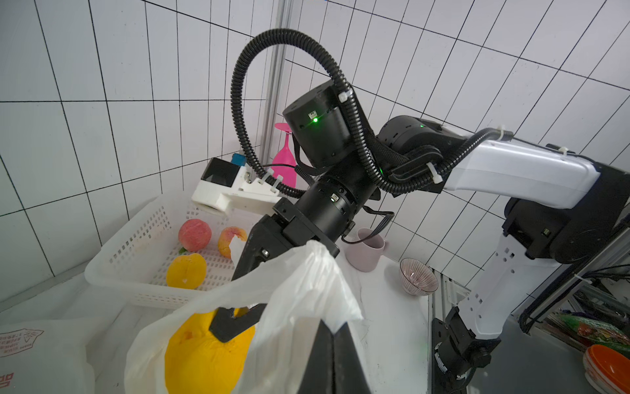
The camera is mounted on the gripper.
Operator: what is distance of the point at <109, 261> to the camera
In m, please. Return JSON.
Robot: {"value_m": 0.373}
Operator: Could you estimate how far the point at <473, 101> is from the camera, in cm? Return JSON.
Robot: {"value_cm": 55.3}
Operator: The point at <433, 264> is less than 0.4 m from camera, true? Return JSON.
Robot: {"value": false}
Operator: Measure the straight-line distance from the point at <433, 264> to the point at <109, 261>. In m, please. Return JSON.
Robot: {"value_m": 0.830}
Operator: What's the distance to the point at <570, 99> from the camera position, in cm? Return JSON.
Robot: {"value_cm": 48.0}
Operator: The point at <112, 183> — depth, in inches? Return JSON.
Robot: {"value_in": 18.0}
